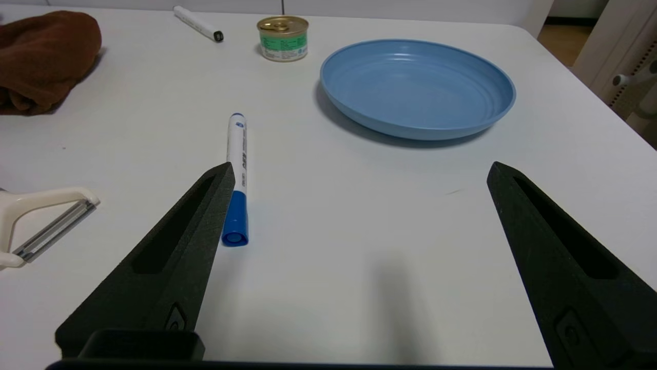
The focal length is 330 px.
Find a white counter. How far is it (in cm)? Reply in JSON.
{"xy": [329, 303], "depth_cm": 19.8}
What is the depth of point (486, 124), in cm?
29.6
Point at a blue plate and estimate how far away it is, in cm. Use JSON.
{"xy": [418, 92], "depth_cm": 37.5}
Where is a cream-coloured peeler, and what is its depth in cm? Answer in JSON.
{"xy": [46, 200], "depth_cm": 24.2}
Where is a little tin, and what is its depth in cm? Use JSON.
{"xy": [283, 40], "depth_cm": 41.2}
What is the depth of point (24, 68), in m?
0.314
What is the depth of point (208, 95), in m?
0.366
